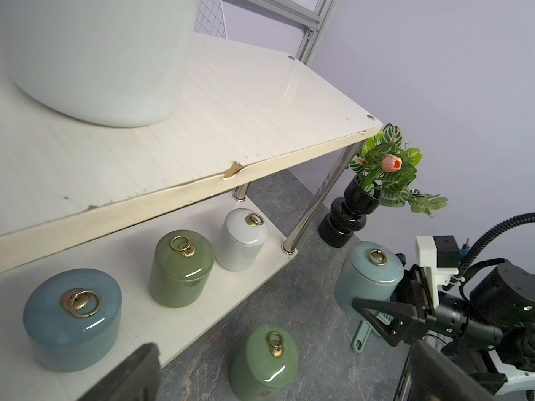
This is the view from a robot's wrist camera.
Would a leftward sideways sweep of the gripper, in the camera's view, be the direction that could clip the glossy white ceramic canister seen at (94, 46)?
Yes.

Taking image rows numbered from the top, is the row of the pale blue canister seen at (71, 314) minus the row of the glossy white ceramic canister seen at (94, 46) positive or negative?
Positive.

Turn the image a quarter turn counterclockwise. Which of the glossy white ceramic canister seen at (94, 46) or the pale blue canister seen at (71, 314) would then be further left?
The glossy white ceramic canister.

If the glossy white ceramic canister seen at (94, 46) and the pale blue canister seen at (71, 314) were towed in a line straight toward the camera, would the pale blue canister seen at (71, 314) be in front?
No.

